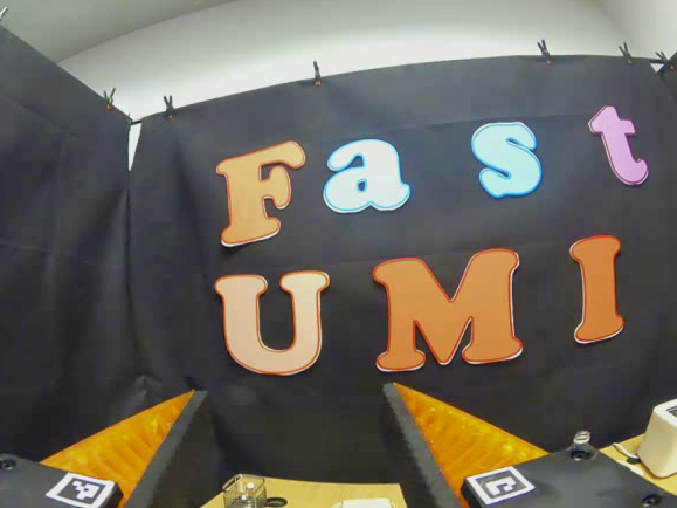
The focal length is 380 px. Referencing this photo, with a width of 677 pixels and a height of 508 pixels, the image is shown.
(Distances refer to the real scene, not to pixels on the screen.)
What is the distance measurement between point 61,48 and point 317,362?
9.273ft

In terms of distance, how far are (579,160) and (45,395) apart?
150.3 centimetres

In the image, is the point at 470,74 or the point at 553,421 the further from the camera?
the point at 470,74

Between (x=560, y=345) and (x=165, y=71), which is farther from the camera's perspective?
(x=165, y=71)

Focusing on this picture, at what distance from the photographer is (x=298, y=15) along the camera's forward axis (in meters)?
1.525

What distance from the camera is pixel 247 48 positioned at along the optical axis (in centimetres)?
152.5

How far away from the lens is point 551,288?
2.592 ft

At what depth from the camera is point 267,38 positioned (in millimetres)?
1522

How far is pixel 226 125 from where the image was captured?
3.208ft

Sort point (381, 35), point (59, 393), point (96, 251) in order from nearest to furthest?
point (59, 393) → point (96, 251) → point (381, 35)

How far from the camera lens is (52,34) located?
1493 mm

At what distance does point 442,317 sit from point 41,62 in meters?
1.296

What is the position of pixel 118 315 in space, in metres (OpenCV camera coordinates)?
(-0.640, 0.224, 0.945)

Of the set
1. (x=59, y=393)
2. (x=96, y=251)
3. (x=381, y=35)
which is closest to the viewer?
(x=59, y=393)

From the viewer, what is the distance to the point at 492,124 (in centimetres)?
85.1

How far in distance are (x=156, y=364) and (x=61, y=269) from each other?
1.408 feet

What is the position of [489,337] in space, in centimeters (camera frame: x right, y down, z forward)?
(35.3, 22.3, 79.1)

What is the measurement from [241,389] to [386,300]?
46.8 centimetres

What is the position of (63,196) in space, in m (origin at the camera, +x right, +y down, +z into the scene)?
(-0.724, -0.161, 0.773)

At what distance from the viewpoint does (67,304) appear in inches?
29.83

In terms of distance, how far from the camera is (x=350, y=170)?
90.3 centimetres

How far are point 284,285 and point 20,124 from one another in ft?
2.733
